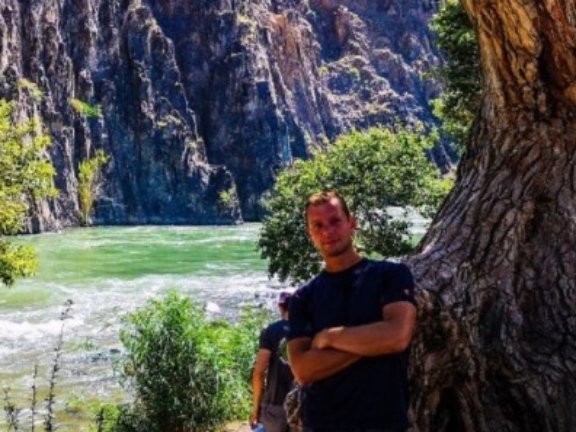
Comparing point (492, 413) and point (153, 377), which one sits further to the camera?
point (153, 377)

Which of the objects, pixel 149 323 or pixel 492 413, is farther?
pixel 149 323

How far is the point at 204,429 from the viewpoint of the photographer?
9.61m

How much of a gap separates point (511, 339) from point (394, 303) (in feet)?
3.16

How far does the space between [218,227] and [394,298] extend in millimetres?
71488

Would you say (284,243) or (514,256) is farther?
(284,243)

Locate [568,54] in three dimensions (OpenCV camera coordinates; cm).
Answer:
(138, -82, 378)

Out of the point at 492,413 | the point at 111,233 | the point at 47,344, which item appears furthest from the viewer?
the point at 111,233

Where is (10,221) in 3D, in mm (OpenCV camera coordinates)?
(-2743, 66, 6665)

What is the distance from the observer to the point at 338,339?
9.76 feet

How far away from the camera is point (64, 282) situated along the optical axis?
85.5 feet

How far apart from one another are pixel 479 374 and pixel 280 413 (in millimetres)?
2700

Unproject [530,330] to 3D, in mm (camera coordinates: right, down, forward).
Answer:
(1159, 554, 3768)

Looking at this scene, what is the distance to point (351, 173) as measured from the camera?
17.0m

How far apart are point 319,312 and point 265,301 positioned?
20.0 metres

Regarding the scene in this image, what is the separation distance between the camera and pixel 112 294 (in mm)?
23524

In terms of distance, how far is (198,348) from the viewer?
9733 mm

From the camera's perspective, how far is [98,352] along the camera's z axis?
14.9 meters

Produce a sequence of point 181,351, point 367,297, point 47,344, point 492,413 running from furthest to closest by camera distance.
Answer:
point 47,344 → point 181,351 → point 492,413 → point 367,297

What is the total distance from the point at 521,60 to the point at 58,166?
65157 millimetres

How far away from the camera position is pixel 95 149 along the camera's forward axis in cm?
7402

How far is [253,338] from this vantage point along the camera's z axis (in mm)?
12346

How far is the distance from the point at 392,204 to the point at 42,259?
22794 mm
